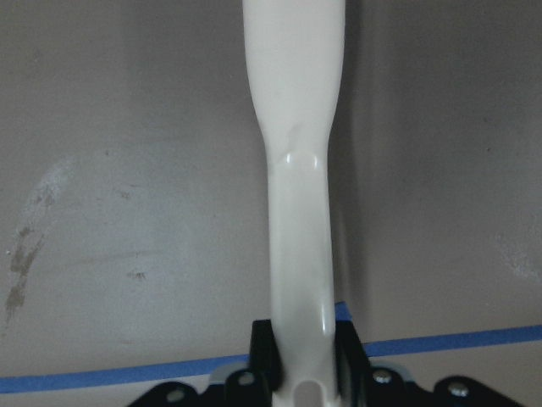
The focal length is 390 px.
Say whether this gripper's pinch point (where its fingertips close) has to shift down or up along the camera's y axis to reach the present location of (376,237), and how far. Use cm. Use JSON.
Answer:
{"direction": "up", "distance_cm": 3.9}

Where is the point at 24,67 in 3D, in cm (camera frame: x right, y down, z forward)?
(-12.3, -6.7, 19.4)

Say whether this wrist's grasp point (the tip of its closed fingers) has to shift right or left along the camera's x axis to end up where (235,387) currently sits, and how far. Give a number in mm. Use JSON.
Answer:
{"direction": "left", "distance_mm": 22}

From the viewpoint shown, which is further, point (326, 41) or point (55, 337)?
point (55, 337)

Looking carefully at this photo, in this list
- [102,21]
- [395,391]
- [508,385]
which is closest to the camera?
[395,391]

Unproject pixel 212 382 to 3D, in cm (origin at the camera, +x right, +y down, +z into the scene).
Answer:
(-1.7, 5.2, 11.4)

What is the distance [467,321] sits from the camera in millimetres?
230

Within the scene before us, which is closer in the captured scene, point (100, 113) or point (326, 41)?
point (326, 41)

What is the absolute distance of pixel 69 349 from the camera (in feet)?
0.73

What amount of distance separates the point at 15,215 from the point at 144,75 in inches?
3.97

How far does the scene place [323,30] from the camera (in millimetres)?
140

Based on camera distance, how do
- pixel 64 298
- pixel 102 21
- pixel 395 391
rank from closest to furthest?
pixel 395 391
pixel 102 21
pixel 64 298

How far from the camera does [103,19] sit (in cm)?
19.1

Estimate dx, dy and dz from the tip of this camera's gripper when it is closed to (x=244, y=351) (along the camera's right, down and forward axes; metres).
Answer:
(-0.028, 0.027, 0.067)

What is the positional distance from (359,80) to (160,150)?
0.356 ft

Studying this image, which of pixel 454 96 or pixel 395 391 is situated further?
pixel 454 96

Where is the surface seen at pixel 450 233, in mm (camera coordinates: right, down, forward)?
(99, 17, 220)

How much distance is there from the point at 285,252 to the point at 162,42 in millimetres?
126

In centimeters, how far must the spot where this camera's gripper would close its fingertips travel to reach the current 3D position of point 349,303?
7.2

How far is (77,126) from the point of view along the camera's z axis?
200mm

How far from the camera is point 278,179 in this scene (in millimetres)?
143

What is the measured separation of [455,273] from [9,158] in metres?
0.25

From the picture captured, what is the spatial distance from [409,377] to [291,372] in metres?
0.04

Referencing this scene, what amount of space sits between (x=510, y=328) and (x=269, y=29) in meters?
0.22

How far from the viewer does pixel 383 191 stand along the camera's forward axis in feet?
0.70

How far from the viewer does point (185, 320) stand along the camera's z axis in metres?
0.22

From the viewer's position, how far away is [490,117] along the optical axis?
8.23 inches
